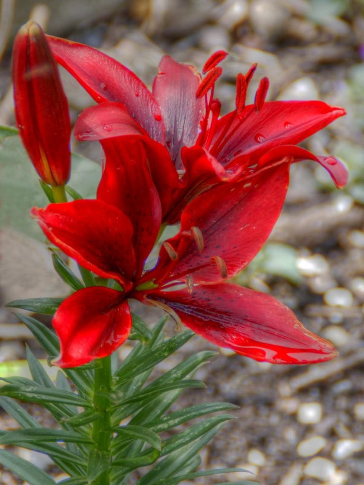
viewer distance to the lily bud: 40.9 cm
the narrow green leaf at [160, 390] depth from viewpoint: 48.4 cm
the red lily flower at [175, 268] z-depth: 46.7 cm
point [42, 120] z-depth: 41.4 cm
